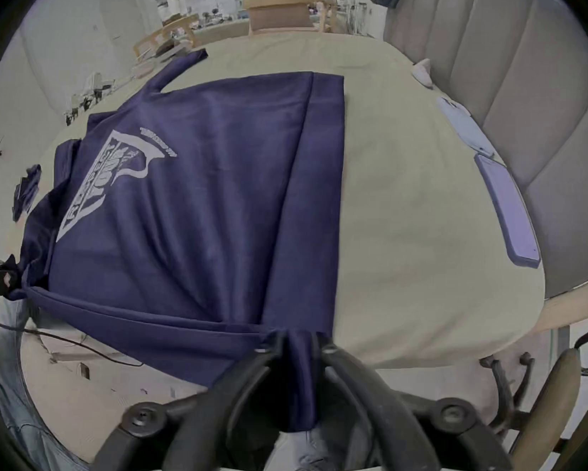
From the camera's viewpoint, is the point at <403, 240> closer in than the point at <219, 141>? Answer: Yes
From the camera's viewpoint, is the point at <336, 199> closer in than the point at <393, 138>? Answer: Yes
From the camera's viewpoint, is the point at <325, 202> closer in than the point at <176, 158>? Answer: Yes
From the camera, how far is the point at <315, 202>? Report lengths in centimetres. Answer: 15.3
